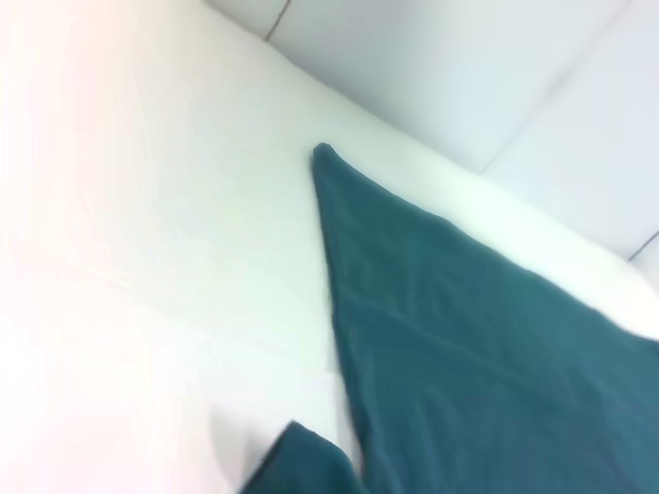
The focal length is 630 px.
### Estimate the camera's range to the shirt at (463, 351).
About 0.48 meters.

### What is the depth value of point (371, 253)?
About 0.52 meters.

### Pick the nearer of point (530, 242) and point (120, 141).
Point (120, 141).

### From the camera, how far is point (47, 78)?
About 0.43 meters.

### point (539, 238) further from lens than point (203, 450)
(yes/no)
Yes.

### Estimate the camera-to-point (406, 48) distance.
About 0.86 meters.

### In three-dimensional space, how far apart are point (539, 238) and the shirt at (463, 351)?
About 0.46 meters.

